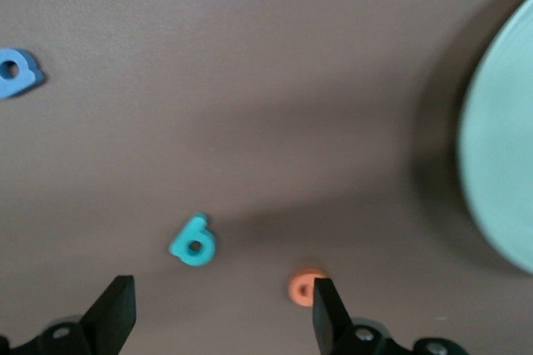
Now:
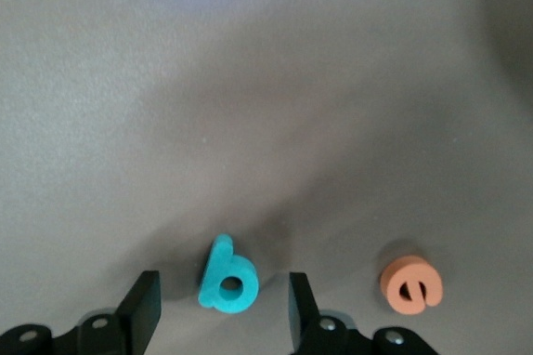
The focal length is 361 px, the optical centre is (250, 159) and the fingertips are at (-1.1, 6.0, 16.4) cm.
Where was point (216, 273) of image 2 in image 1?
[188, 236]
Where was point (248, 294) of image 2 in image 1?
[205, 256]
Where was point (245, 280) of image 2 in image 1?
[207, 246]
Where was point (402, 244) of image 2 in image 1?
[312, 259]
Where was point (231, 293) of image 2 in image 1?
[193, 251]
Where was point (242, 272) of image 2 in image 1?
[206, 241]
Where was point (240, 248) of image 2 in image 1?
[211, 225]
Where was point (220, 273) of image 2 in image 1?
[190, 236]
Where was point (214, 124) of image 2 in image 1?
[221, 141]
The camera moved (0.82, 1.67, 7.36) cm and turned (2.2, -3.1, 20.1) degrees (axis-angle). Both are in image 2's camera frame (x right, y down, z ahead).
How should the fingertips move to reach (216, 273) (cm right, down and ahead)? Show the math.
Match in image 1: (188, 236)
Lens distortion: small
With the camera's turn undone = (188, 236) rotated by (-2.2, 3.1, -20.1) degrees = (240, 263)
Parallax in x = 240 - 216 = 24 px
Pixels from centre = 240 - 250 = -10 px
Depth = (focal length * move right - pixels from centre * move ahead) / parallax = (361 * 0.82 - (-10) * 7.36) / 24 = (296.02 - (-73.6)) / 24 = 369.62 / 24 = 15.4 cm
Right of the camera = (x - centre x) * depth / focal length = (216 - 250) * 15.4 / 361 = -1.5 cm
Down from the camera = (y - centre y) * depth / focal length = (273 - 159) * 15.4 / 361 = 4.9 cm
Offset = (right, down, depth) - fingertips = (-1.5, 4.9, 15.4) - (-1.1, 6.0, 16.4) = (-0.4, -1.1, -1.0) cm
Would the fingertips close on that exact spot? maybe
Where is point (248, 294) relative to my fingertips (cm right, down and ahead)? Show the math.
Match in image 1: (205, 256)
Lens distortion: small, but the parallax is too slight for a reliable depth
Estimated depth ~ 15.8 cm
Right of the camera = (x - centre x) * depth / focal length = (248 - 250) * 15.8 / 361 = -0.1 cm
Down from the camera = (y - centre y) * depth / focal length = (294 - 159) * 15.8 / 361 = 5.9 cm
Offset = (right, down, depth) - fingertips = (-0.1, 5.9, 15.8) - (-1.1, 6.0, 16.4) = (1.0, -0.1, -0.6) cm
Would the fingertips close on that exact spot? yes
